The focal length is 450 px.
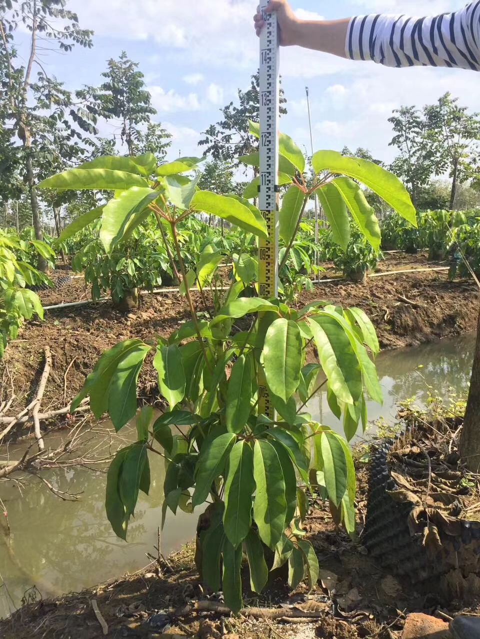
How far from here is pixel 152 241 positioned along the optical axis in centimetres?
527

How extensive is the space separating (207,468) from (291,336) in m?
0.43

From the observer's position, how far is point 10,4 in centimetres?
815

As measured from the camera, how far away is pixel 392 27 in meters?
1.19

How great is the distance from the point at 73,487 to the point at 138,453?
81.7 inches

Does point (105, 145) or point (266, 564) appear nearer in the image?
point (266, 564)

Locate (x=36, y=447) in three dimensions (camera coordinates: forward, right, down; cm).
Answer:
(349, -159, 100)

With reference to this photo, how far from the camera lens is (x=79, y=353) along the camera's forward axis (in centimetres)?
427

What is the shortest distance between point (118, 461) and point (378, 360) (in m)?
4.76

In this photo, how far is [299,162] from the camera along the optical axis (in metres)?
1.49

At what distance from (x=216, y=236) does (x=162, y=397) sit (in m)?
3.36

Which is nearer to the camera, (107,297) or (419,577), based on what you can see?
(419,577)

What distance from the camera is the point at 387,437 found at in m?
2.35

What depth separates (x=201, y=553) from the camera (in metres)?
1.57

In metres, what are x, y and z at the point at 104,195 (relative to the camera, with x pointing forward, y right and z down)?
(13.48, -4.08, -3.74)

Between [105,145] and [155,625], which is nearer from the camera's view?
[155,625]

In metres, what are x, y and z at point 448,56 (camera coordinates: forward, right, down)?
(1.14, 0.53, -0.67)

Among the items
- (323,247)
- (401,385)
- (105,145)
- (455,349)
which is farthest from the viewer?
(105,145)

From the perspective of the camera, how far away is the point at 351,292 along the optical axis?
23.0 feet

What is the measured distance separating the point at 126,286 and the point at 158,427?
152 inches

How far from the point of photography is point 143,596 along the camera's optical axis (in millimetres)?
1682

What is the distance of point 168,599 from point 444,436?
136cm

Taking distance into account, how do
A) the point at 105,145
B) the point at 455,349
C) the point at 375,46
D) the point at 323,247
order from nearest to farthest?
the point at 375,46, the point at 455,349, the point at 323,247, the point at 105,145
